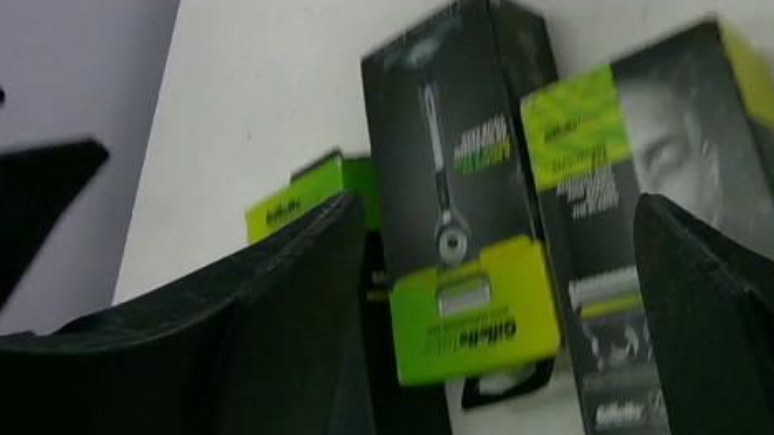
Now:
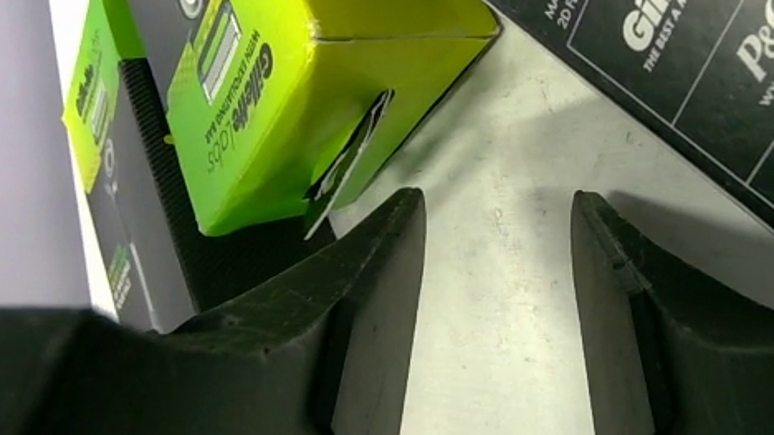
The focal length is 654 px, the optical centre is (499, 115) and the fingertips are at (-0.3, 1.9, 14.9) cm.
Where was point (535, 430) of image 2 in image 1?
out of view
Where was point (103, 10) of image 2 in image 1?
[338, 183]
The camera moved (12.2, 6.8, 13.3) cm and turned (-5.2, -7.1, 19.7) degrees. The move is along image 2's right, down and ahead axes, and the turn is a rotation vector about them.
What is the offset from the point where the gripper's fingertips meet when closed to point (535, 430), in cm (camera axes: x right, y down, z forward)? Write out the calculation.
Match in image 1: out of view, so can't triangulate
Estimated depth ≈ 17.7 cm
Right of the camera = (x - centre x) × depth / focal length = (535 - 499) × 17.7 / 654 = 1.0 cm
Down from the camera = (y - centre y) × depth / focal length = (430 - 115) × 17.7 / 654 = 8.5 cm
Offset = (right, down, depth) - fingertips = (1.0, 8.5, 17.7) - (-0.3, 1.9, 14.9) = (1.3, 6.6, 2.8) cm
Between the fingers? no
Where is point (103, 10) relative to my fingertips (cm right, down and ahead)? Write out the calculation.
Match in image 1: (338, 183)
Lens distortion: small
Without the rotation = (338, 183) rotated by (5.2, 7.1, -19.7) degrees = (443, 159)
Shift in x = 443 - 103 = 340 px
Pixels from centre = 443 - 499 = -56 px
Depth = (focal length × move right - pixels from centre × move ahead) / shift = (654 × 12.2 - (-56) × 13.3) / 340 = (7978.8 - (-744.8)) / 340 = 8723.6 / 340 = 25.7 cm
Right of the camera ≈ -15.8 cm
Down from the camera ≈ -4.2 cm
Offset = (right, down, depth) - fingertips = (-15.8, -4.2, 25.7) - (-0.3, 1.9, 14.9) = (-15.5, -6.1, 10.8) cm
Between the fingers? no
